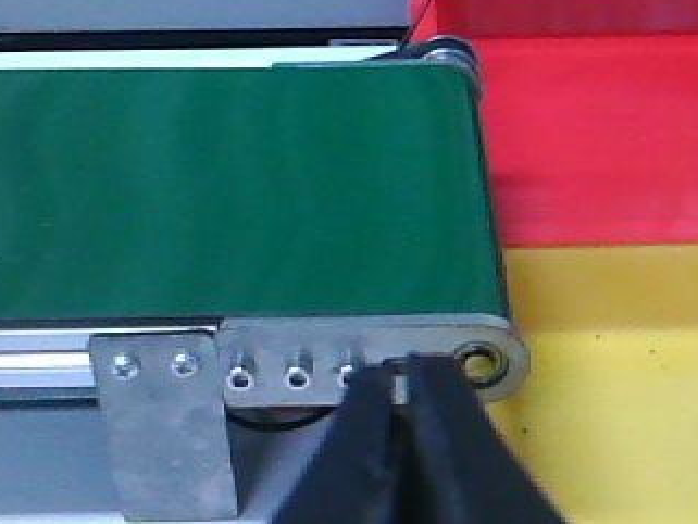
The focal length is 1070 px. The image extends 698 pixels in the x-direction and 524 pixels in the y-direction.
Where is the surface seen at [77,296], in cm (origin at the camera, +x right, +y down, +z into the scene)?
(-7.3, 0.9, 29.7)

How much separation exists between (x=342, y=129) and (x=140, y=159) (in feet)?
0.225

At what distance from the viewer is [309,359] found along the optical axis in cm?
28.7

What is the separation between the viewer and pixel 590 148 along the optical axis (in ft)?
1.575

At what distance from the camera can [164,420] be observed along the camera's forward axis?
0.303 m

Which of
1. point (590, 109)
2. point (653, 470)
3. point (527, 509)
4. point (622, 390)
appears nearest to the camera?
point (527, 509)

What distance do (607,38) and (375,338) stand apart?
35.0cm

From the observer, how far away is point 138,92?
39.4 centimetres

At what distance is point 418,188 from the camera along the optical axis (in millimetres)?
335

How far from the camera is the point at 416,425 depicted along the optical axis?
9.8cm

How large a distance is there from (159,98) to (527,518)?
326mm

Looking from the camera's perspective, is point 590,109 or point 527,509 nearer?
point 527,509

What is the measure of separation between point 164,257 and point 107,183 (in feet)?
0.153

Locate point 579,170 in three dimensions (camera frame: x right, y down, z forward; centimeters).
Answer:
(10.2, -4.0, 46.6)

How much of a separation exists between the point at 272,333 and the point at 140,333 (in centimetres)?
3.5

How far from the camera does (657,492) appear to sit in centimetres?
32.1

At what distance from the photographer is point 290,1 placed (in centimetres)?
58.3

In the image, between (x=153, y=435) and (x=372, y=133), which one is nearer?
(x=153, y=435)

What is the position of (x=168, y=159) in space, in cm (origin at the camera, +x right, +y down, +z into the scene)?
(-5.9, -3.4, 35.4)

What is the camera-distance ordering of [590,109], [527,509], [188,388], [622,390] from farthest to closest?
[590,109] → [622,390] → [188,388] → [527,509]

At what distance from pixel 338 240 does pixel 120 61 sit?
30.6cm

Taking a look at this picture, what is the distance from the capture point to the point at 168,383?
0.295m

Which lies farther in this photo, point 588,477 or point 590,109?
point 590,109
